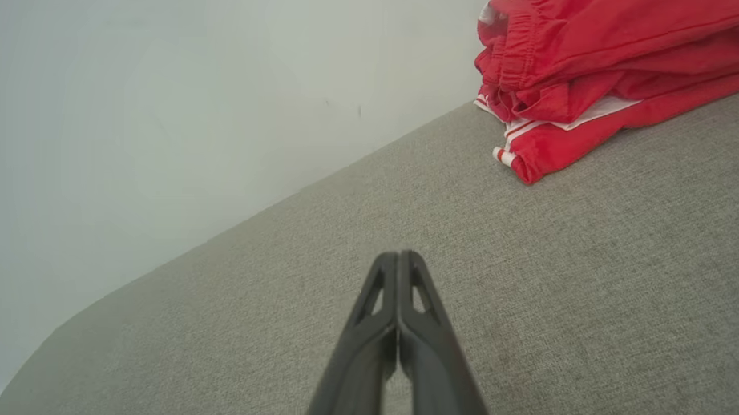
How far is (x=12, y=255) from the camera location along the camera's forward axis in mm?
706

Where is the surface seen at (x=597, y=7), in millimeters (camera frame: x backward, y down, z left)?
(-207, -110, -125)

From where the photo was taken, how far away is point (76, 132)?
57.5cm

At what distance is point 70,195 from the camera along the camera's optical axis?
0.633 meters

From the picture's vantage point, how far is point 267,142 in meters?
0.570

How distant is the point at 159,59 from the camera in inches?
20.27

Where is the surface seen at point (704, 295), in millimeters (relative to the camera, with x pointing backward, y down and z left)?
(-139, 34, -131)

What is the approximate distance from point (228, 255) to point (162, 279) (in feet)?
0.332

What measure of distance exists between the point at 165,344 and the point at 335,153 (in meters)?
0.334

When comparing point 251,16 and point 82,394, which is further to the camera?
point 251,16

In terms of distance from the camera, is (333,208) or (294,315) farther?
(333,208)

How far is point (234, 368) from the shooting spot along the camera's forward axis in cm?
25.3

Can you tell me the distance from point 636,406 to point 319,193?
314 mm

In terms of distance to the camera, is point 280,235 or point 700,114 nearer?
point 700,114

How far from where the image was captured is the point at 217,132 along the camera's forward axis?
565mm

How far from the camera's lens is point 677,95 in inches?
8.18

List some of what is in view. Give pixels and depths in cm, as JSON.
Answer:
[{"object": "garment", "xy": [636, 46], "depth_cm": 19.5}]

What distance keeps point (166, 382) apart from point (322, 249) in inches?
5.54
